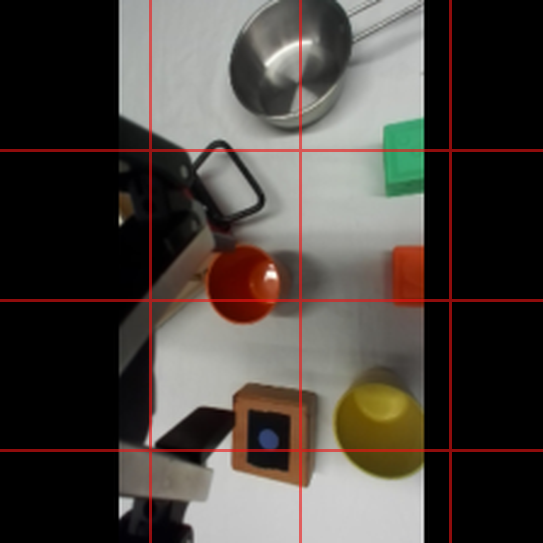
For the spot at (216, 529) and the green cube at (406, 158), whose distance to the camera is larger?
My answer is the spot at (216, 529).

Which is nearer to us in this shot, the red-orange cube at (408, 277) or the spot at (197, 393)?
The nearer one is the red-orange cube at (408, 277).

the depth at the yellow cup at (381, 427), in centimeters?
I'd estimate 30 centimeters.

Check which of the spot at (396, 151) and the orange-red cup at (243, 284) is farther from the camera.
The orange-red cup at (243, 284) is the farther one.

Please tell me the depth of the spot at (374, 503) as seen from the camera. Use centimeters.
Estimated at 31 centimeters.

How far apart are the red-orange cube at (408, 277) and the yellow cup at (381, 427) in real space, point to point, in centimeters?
About 16 centimeters.

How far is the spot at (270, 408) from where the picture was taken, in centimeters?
Roughly 31 centimeters.

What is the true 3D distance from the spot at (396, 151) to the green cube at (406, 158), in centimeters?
My estimate is 1 centimeter.

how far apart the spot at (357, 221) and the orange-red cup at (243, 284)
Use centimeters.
I'd say 15 centimeters.

